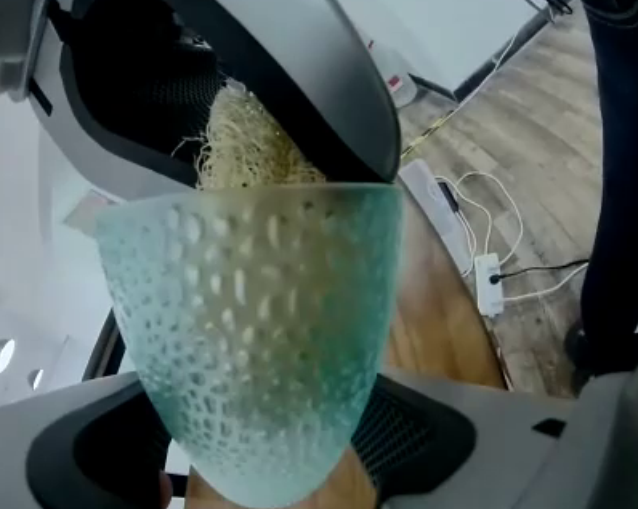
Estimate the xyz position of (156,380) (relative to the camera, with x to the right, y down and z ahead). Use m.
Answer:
(-0.037, 0.031, 0.046)

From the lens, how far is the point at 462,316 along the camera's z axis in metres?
0.258

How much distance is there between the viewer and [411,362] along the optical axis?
256 millimetres

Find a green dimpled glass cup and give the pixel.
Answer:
[249, 328]

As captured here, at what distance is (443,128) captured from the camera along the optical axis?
1.631 metres

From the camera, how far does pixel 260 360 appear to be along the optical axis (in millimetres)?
44

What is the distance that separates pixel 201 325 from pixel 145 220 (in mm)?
22

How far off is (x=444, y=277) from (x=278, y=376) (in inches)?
11.43

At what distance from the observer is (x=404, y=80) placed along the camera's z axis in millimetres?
2057

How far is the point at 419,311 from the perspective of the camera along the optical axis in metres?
0.283

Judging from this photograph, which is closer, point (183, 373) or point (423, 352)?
point (183, 373)

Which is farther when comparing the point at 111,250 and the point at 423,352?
the point at 423,352

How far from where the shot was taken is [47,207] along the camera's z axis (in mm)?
1488

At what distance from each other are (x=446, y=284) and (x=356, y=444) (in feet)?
0.820

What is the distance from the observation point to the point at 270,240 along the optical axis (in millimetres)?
38

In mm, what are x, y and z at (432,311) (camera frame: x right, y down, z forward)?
(130, 63, 276)

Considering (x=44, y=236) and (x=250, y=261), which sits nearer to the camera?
(x=250, y=261)

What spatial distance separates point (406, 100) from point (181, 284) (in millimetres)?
2716
